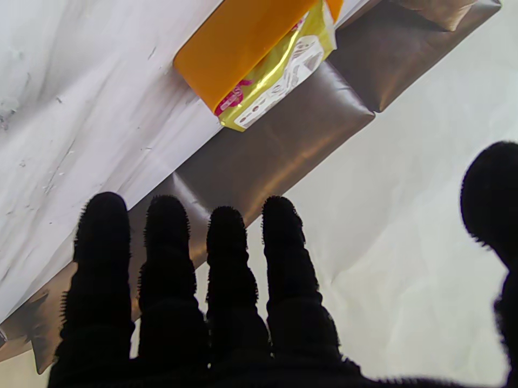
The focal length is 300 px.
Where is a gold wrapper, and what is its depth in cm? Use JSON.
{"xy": [295, 57], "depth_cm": 26.7}
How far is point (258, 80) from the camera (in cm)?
26.2
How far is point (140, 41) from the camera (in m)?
0.218
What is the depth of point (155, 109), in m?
0.322
